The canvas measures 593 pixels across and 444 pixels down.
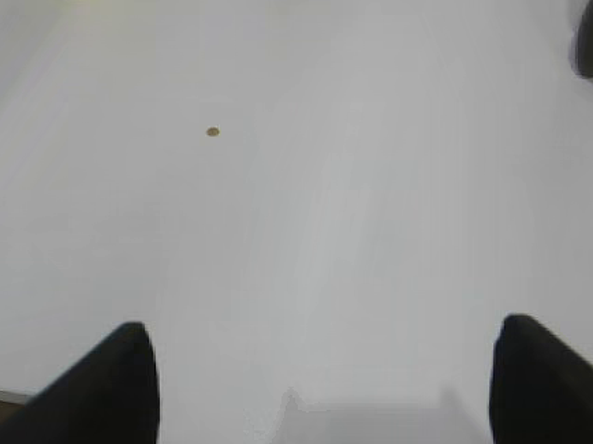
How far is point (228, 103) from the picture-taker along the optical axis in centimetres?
35.6

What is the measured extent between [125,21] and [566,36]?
25.2 centimetres

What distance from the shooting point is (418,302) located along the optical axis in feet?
0.905

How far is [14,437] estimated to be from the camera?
0.276 ft

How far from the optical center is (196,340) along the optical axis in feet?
0.910

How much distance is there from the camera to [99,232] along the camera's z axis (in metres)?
0.315

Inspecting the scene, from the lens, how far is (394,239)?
0.969 feet

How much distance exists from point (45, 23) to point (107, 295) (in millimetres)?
203

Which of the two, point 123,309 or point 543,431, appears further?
point 123,309

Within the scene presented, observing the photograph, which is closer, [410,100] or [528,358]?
[528,358]

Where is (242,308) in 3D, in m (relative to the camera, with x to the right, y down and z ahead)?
(-0.023, 0.036, 0.284)

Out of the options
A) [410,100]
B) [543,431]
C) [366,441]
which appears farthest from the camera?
[410,100]

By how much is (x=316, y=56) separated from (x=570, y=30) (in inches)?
5.47

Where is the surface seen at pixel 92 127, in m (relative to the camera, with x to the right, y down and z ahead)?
(-0.106, -0.049, 0.357)

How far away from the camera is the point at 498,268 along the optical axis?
0.922ft

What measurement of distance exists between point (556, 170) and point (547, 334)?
0.220 meters

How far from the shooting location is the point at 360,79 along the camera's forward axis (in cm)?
35.6

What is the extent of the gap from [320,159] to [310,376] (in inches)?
4.41

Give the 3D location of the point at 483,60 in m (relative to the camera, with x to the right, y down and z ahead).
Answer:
(0.099, -0.086, 0.354)

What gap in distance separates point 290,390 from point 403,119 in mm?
150

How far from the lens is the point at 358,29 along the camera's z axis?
38.0 centimetres

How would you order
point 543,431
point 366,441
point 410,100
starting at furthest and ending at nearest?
point 410,100, point 366,441, point 543,431

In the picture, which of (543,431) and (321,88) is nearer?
(543,431)
